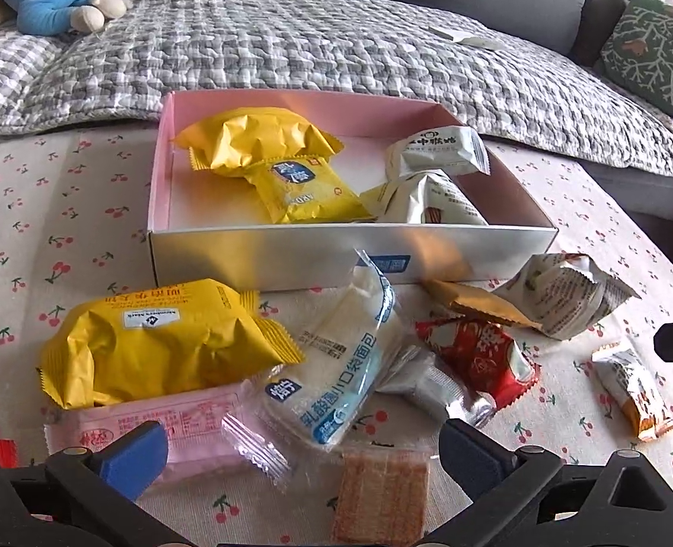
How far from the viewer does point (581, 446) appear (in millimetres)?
205

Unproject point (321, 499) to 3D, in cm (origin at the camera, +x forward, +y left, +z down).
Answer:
(17.1, 0.6, 9.6)

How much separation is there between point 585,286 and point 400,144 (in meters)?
0.195

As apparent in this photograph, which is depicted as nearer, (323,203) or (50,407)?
(50,407)

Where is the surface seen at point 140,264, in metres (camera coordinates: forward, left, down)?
(0.252, 0.119, -0.007)

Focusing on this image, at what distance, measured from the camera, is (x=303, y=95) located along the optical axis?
0.366m

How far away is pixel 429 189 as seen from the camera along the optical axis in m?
0.268

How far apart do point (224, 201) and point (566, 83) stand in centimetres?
54.0

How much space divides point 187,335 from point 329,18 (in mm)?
553

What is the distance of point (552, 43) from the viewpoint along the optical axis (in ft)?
3.086

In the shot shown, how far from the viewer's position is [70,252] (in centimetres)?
24.6

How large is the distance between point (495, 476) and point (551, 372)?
0.570ft

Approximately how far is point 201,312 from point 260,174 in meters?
0.143

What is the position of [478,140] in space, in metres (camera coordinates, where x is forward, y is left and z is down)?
(0.347, -0.119, -0.112)

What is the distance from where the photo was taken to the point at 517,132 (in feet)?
1.533

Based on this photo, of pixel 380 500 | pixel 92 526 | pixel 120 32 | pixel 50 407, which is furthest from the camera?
pixel 120 32

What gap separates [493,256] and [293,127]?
168 mm

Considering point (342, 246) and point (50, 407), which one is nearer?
point (50, 407)

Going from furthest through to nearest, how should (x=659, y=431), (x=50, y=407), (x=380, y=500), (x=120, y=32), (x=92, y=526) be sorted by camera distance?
(x=120, y=32) > (x=659, y=431) > (x=50, y=407) > (x=380, y=500) > (x=92, y=526)

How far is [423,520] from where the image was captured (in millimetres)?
146

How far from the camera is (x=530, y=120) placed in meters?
0.480

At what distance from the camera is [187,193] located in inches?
11.84

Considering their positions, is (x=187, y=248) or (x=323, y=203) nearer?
(x=187, y=248)
